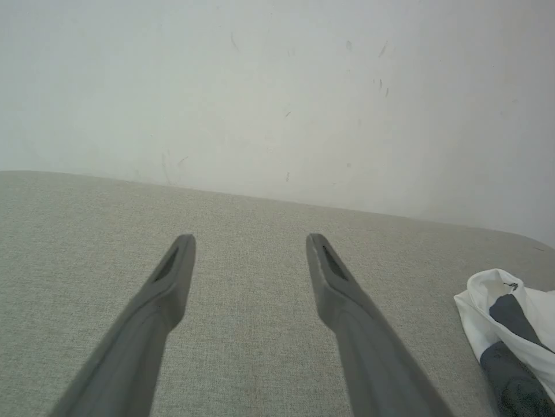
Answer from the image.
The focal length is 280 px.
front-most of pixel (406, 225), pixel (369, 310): pixel (369, 310)
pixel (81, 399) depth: 4.9cm
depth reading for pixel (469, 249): 42.0cm
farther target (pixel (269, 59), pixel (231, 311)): pixel (269, 59)
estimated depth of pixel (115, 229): 31.1cm
